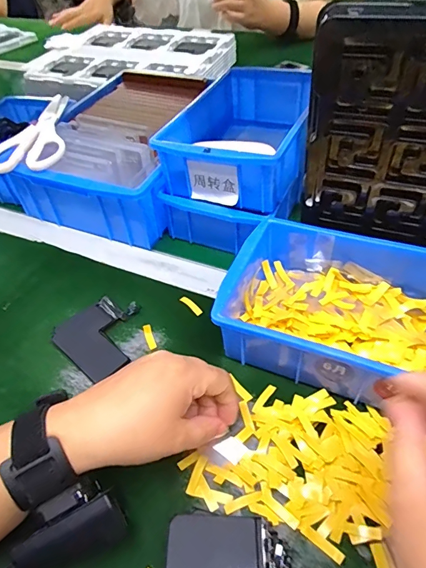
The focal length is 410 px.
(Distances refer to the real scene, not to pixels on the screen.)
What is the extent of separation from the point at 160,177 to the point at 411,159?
0.234 m

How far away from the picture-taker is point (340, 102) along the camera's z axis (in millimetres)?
291

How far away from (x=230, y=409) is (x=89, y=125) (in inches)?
16.23

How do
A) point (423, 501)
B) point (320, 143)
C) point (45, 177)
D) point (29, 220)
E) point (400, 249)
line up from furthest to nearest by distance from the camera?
point (29, 220), point (45, 177), point (400, 249), point (320, 143), point (423, 501)

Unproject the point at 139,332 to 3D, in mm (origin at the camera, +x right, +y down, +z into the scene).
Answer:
(-71, 48, 387)

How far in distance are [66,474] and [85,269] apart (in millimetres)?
265

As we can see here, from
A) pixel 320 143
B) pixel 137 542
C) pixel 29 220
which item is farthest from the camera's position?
pixel 29 220

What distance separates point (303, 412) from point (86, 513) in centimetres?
17.4

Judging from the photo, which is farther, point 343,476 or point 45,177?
point 45,177

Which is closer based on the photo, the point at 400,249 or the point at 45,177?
the point at 400,249

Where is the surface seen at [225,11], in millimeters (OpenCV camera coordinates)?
(23, -520, 811)

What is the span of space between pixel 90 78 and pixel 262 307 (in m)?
0.624

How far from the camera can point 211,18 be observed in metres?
1.046

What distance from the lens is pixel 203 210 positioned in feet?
1.416

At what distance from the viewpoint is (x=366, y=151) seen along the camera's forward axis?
314mm

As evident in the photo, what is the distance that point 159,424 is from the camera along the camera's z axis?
0.797 feet

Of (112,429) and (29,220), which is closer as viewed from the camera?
(112,429)

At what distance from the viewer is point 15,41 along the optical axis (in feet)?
3.401

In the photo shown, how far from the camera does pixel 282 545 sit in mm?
249

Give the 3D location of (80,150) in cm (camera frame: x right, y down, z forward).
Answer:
(-16.0, -15.9, 48.8)

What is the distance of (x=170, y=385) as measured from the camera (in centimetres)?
25.5

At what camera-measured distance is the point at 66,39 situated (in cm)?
106.0

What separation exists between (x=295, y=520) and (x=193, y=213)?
1.005ft
